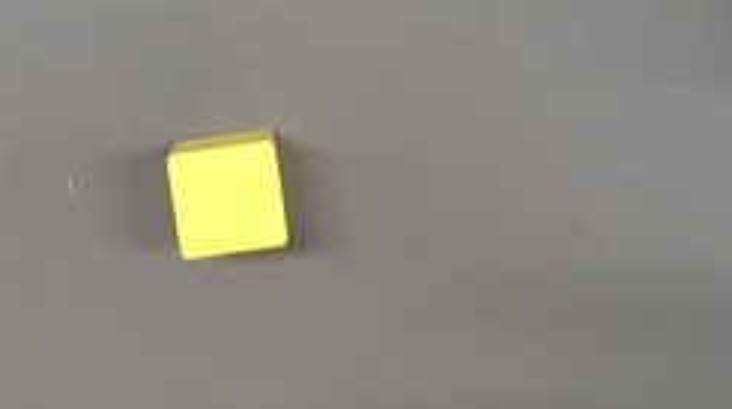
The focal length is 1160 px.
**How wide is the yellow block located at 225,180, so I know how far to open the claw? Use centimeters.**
4.8 centimeters

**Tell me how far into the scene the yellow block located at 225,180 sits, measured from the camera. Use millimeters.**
522 millimeters

